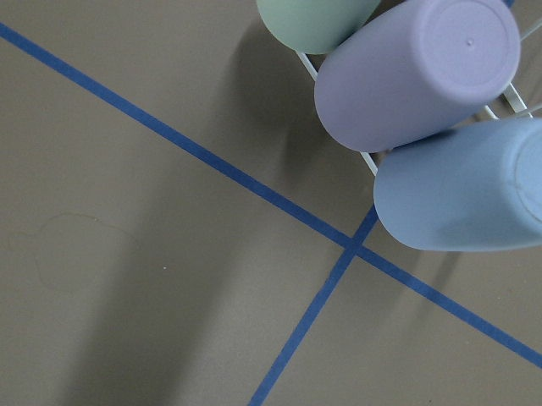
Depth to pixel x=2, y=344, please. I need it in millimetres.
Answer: 325 millimetres
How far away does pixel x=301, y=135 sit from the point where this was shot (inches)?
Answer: 12.7 inches
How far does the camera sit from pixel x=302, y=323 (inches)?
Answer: 12.8 inches
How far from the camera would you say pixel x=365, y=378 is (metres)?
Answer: 0.327 metres
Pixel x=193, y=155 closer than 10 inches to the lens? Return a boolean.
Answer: False
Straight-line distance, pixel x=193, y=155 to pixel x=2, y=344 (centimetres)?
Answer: 22.6 centimetres
